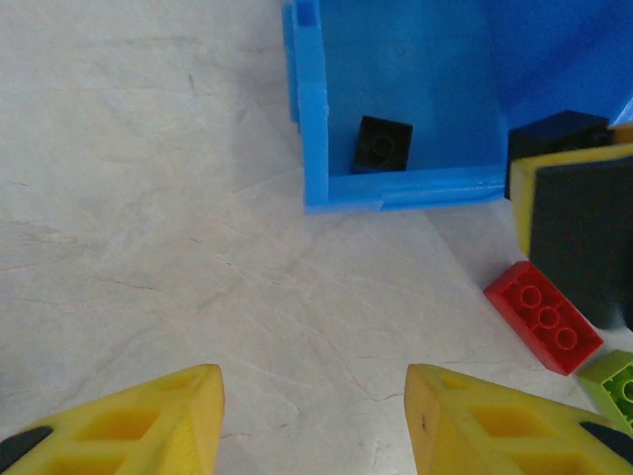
<question>Which side of the image is free of the blue tray at column 465, row 69, right or left? Answer in JSON.</question>
<answer>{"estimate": "left"}</answer>
<question>Would you be wrong to say the red lego at column 555, row 331 is in neither the centre nor the left of the picture? Answer in JSON.</question>
<answer>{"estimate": "no"}</answer>
<question>During a right-to-left gripper sweep in the camera's view, is the red lego at column 555, row 331 reached after or before the gripper's present spot? Answer in JSON.</question>
<answer>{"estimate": "before"}</answer>
